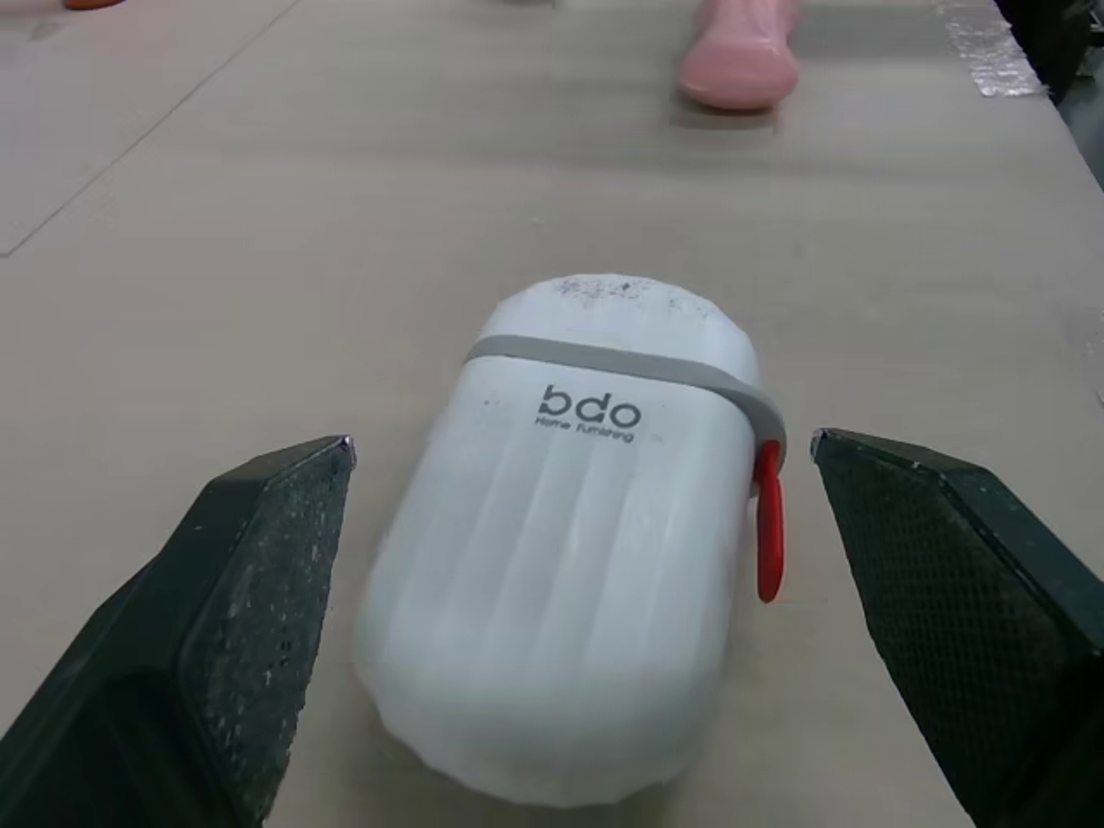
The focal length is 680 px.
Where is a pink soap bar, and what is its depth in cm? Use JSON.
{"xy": [742, 68], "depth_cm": 26.5}
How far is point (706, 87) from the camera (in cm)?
27.0
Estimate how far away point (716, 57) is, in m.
0.268
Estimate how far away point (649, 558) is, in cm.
10.8
